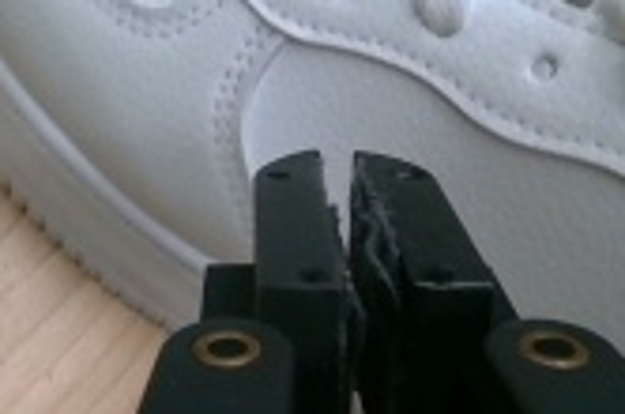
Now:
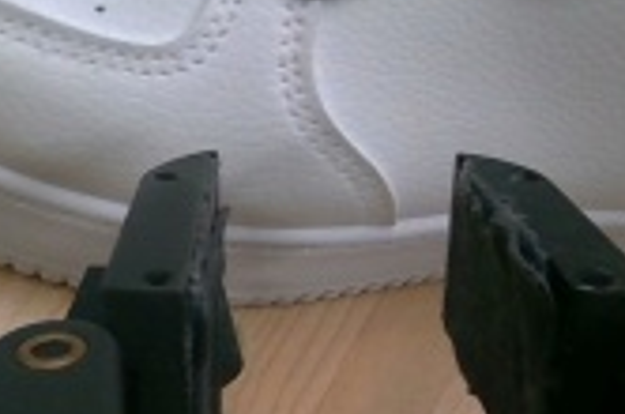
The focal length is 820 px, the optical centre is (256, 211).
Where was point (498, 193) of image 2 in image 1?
on the gripper
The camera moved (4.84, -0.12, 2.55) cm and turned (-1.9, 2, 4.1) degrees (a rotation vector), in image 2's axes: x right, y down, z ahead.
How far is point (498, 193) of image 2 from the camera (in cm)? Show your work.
In image 1: it moves with the camera, so can't triangulate
Estimated depth ≈ 9.6 cm
